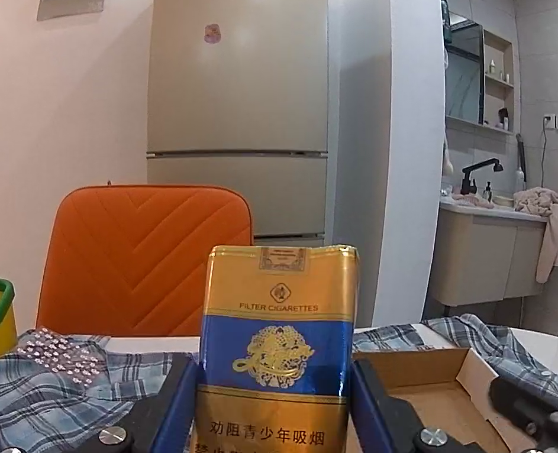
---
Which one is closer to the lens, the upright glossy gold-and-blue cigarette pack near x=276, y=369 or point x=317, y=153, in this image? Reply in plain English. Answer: The upright glossy gold-and-blue cigarette pack near x=276, y=369 is closer.
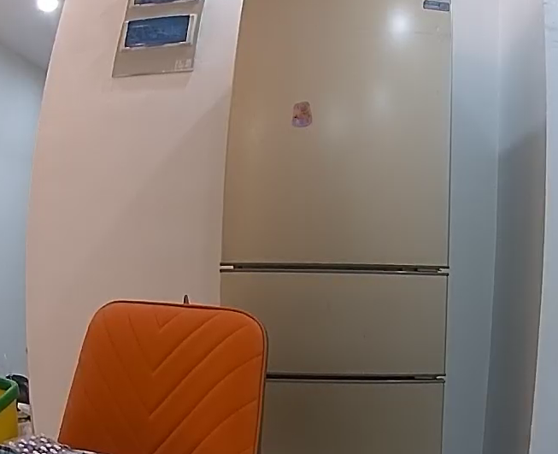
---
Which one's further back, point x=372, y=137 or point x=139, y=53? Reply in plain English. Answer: Farther: point x=139, y=53
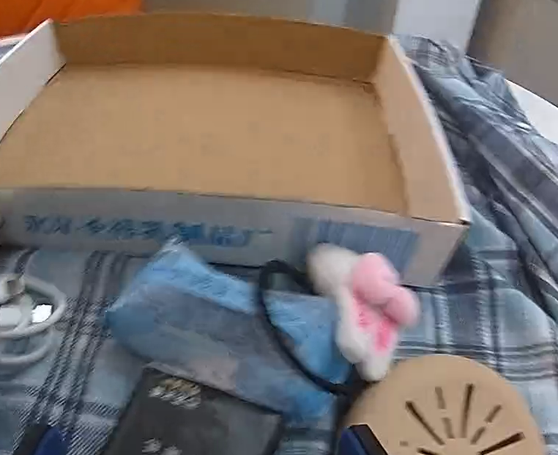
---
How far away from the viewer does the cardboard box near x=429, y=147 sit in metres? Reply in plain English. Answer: Close to 0.20 m.
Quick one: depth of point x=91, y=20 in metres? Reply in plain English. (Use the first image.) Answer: Roughly 1.23 m from the viewpoint.
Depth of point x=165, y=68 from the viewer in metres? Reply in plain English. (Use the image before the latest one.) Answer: Close to 1.82 m.
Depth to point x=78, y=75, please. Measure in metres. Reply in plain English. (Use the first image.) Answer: 1.27 m from the camera.
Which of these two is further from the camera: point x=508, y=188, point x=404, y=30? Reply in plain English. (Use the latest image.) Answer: Farther: point x=404, y=30
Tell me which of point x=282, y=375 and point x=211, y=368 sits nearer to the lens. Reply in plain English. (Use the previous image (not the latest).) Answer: Closer: point x=211, y=368
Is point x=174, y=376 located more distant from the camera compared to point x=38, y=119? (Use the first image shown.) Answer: no
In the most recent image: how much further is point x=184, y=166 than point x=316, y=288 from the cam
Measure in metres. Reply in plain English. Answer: 0.07 m behind.
